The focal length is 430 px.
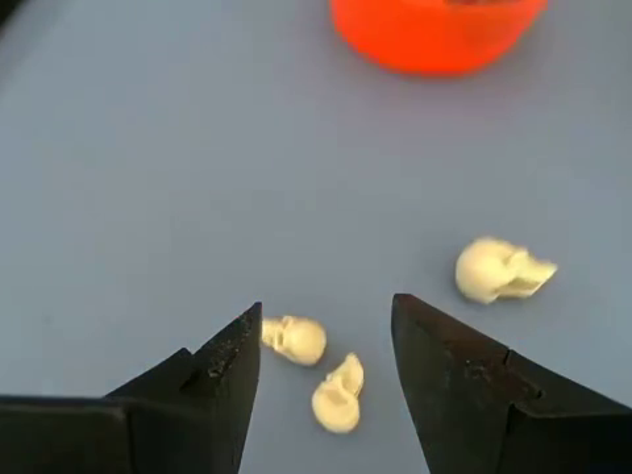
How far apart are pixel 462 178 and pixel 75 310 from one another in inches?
6.63

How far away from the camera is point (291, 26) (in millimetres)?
232

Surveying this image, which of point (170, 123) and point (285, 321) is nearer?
point (285, 321)

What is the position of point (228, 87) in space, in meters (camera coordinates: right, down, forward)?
(-0.044, -0.075, 0.211)

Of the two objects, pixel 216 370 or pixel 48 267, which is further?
pixel 48 267

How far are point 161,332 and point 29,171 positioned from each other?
0.337 ft

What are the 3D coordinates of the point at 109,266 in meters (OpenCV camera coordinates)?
(-0.083, 0.012, 0.164)

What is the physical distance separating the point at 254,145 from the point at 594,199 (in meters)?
0.148

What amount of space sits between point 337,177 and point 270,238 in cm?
4.2

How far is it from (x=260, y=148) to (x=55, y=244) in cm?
9.7

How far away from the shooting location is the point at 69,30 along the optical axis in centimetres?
22.6

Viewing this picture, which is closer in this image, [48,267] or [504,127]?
[48,267]

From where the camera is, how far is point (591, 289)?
17.1 centimetres

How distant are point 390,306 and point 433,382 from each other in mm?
81

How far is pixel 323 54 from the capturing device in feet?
0.732

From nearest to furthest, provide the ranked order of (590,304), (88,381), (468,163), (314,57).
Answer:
(88,381)
(590,304)
(468,163)
(314,57)

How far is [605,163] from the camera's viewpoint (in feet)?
0.650

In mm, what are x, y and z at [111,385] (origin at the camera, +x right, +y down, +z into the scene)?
(-73, 53, 144)

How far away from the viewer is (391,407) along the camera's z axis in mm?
147

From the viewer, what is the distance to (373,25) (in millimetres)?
198

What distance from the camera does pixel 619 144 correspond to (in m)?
0.204

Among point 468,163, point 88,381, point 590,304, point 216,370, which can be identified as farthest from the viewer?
point 468,163

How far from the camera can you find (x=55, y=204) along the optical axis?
17.6cm
